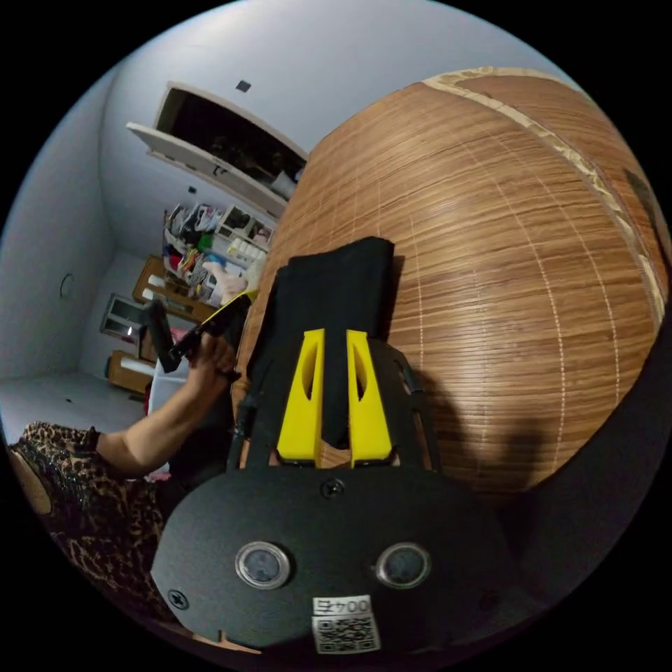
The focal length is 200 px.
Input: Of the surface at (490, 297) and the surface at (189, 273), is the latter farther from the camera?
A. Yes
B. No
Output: A.
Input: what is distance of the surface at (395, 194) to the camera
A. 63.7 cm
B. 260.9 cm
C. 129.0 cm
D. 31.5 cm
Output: D.
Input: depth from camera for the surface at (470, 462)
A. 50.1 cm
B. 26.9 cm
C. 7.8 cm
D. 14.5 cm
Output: D.
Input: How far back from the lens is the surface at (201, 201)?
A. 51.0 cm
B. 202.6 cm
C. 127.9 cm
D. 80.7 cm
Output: B.
